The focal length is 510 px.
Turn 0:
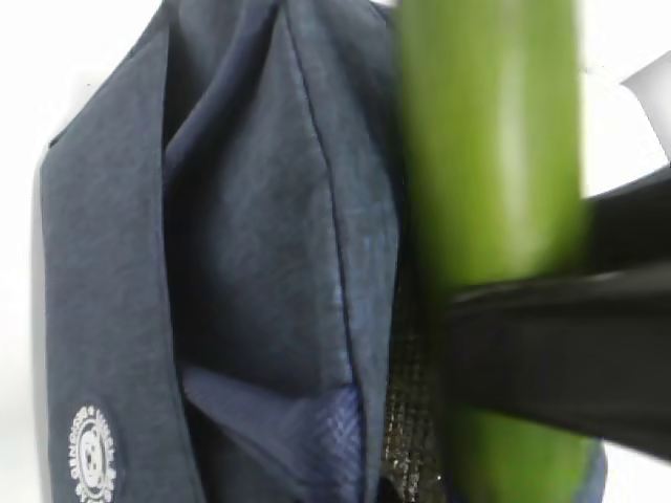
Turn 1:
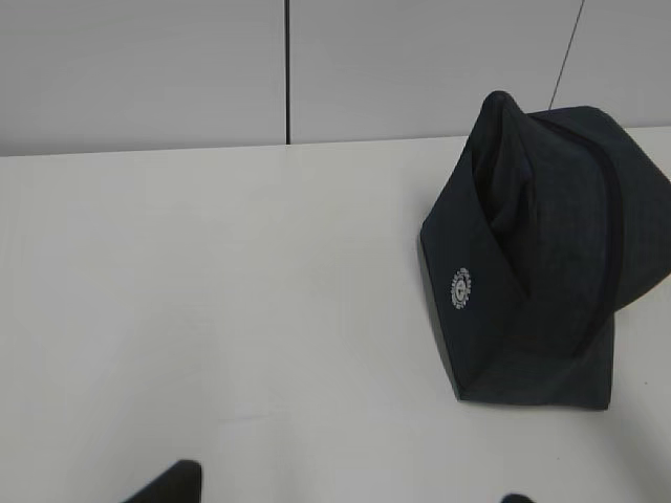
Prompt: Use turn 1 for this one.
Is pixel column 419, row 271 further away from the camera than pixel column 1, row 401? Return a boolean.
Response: True

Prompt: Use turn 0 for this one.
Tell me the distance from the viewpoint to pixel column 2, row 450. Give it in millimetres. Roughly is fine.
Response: About 195 mm from the camera.

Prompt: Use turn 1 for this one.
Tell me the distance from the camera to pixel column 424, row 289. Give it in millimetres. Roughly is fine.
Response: Around 424 mm.

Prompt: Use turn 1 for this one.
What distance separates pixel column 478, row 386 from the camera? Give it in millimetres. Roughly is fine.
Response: Close to 340 mm.

